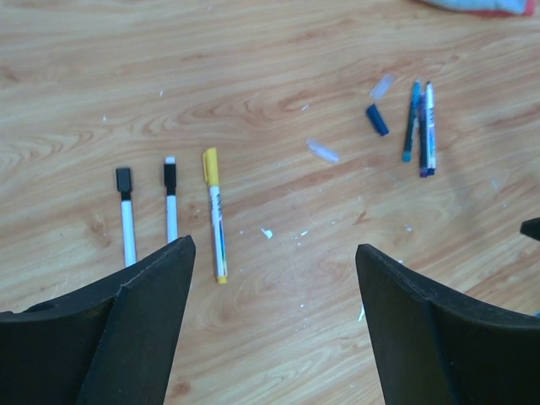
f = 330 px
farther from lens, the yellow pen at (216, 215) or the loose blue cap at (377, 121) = The loose blue cap.
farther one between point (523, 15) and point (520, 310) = Point (523, 15).
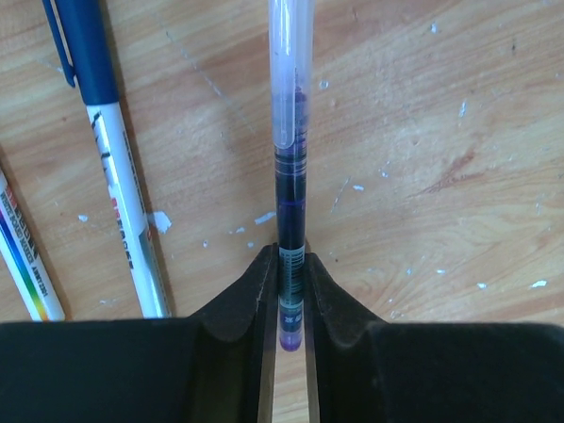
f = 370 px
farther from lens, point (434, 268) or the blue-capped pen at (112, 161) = Point (434, 268).
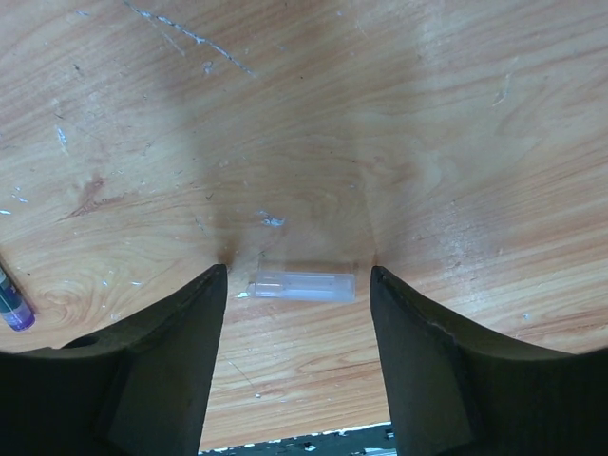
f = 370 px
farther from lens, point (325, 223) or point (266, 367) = Point (266, 367).
